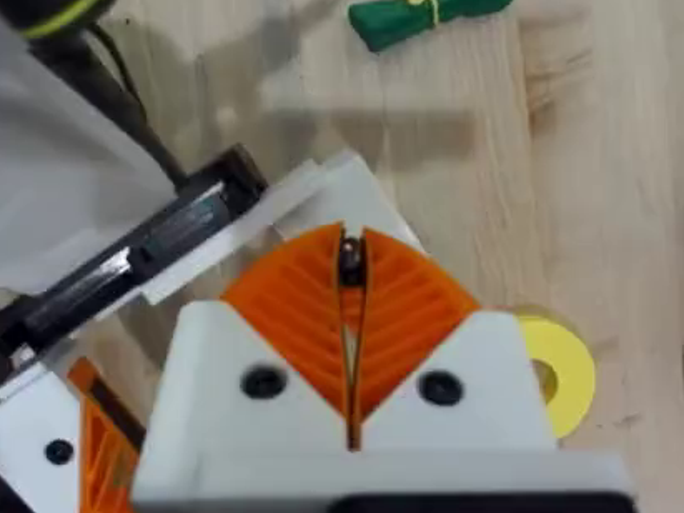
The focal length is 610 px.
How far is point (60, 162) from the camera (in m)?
0.15
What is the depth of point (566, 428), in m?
0.41
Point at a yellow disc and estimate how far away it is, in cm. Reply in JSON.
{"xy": [556, 348], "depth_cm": 40.0}
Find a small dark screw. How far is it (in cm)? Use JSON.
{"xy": [438, 383], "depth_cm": 13.4}
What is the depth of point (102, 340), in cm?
39.9
